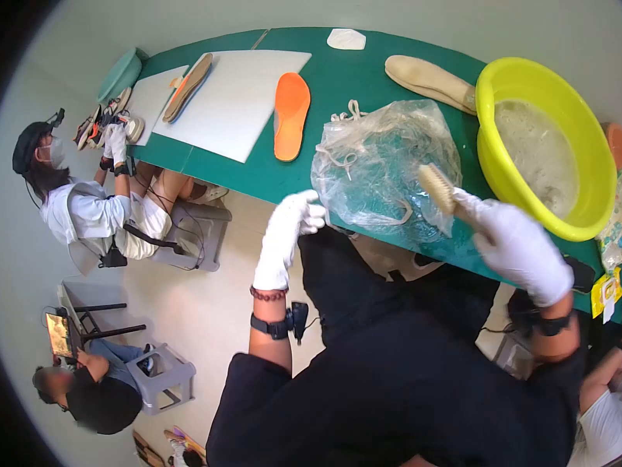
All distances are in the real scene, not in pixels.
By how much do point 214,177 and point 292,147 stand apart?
0.224 meters

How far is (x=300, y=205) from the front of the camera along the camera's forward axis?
38.5 cm

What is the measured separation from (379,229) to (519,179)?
0.279 m

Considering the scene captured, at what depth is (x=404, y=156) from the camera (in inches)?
17.82

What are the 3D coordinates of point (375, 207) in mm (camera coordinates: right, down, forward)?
(127, -52, 460)

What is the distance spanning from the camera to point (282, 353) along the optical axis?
15.55 inches

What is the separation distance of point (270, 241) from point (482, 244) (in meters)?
0.301

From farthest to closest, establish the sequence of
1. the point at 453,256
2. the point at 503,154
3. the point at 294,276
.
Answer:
1. the point at 294,276
2. the point at 453,256
3. the point at 503,154

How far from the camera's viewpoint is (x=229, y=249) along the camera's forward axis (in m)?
1.372

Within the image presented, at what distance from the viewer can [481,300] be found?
0.489m

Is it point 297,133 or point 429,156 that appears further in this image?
point 297,133

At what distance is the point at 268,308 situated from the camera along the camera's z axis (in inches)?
14.44

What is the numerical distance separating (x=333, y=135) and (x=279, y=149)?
0.124 metres

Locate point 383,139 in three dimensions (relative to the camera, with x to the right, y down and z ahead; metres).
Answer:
(0.152, -0.201, 0.466)

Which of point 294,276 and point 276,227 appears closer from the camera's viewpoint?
point 276,227

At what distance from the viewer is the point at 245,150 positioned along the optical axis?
1.812 feet

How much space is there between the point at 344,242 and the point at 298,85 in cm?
44.1

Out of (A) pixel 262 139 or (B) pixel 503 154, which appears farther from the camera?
(A) pixel 262 139

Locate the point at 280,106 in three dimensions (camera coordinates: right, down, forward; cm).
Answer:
(-8.2, -30.9, 52.2)

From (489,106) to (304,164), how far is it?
38.7 centimetres

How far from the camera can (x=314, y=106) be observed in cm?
51.8

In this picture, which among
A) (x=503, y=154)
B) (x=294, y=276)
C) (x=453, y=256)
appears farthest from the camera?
(x=294, y=276)

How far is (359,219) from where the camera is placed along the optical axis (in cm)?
46.3
